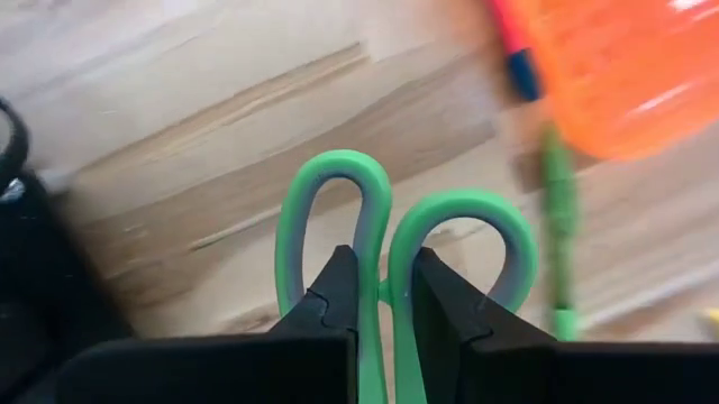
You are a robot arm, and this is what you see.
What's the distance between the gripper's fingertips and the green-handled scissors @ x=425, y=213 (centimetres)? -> 2.4 centimetres
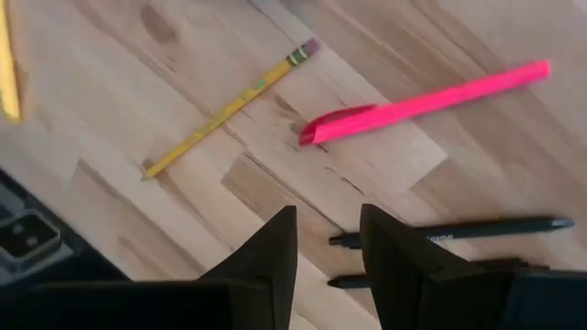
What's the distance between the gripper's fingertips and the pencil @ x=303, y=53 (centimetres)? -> 11.3 centimetres
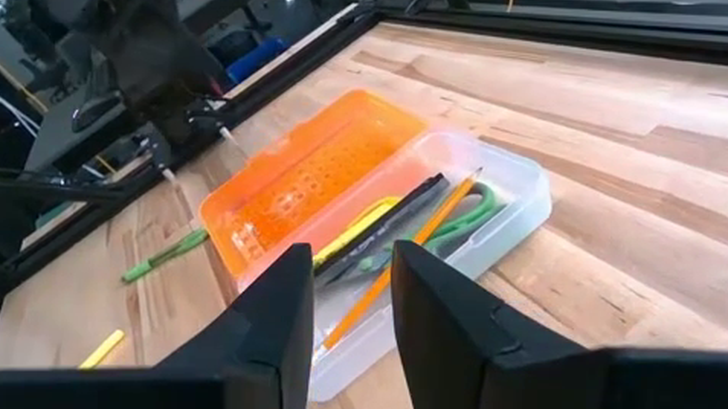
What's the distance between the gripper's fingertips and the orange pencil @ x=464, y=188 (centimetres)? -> 27.3 centimetres
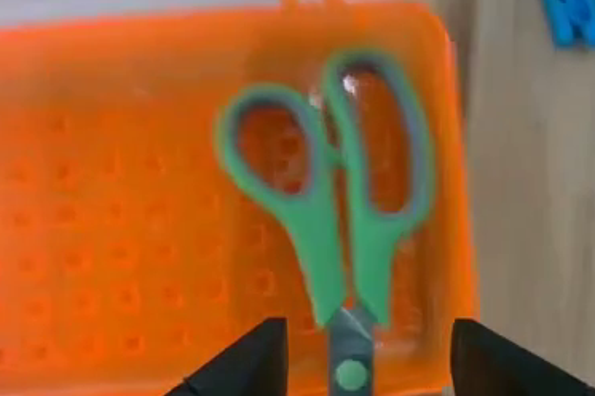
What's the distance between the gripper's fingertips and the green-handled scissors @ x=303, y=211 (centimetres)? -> 8.5 centimetres
